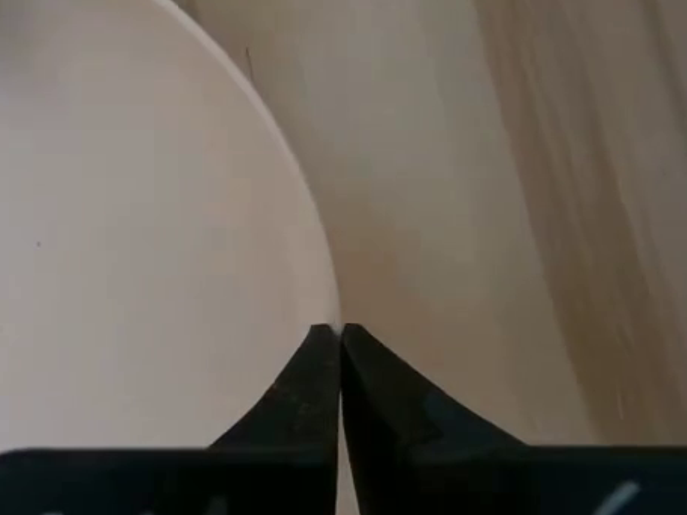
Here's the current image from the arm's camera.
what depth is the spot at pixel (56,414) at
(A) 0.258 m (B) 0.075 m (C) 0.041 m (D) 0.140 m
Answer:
D
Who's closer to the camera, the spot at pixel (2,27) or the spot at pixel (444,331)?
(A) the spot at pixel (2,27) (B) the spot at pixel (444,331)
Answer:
A
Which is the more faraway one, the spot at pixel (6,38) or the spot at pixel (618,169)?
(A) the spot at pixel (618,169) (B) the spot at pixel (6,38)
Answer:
A
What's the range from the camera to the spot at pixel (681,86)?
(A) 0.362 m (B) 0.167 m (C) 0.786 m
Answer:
B
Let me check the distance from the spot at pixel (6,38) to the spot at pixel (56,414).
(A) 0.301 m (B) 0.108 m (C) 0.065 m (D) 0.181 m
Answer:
B
